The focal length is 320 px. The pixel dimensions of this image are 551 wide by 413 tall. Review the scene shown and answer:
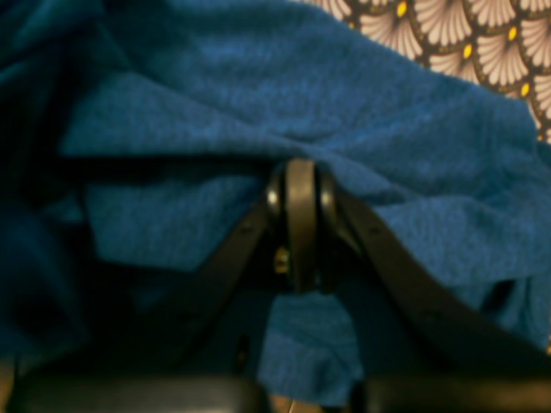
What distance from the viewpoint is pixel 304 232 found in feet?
0.303

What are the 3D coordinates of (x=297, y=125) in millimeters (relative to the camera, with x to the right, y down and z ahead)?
(10, -34, 133)

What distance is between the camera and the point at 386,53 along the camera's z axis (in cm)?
13.3

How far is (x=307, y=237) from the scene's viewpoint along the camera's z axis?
9.3cm

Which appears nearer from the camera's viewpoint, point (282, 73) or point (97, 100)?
point (97, 100)

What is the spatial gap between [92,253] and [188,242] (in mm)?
33

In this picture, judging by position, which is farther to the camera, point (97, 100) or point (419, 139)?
point (419, 139)

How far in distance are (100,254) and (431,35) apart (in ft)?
0.533

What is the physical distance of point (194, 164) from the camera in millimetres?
116

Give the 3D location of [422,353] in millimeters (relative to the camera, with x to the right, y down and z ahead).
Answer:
(25, 26, 52)

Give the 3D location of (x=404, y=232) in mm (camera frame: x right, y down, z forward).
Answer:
(48, 10, 112)

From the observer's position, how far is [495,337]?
48 millimetres

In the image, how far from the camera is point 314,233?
93 mm

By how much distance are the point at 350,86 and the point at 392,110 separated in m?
0.022

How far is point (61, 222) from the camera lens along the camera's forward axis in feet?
0.375

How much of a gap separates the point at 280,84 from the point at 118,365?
0.372ft

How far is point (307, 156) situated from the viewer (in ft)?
0.380

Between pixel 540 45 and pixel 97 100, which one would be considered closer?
pixel 97 100

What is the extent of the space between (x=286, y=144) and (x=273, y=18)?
0.179 ft

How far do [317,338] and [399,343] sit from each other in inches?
3.29

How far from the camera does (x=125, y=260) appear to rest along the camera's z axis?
11.4 centimetres
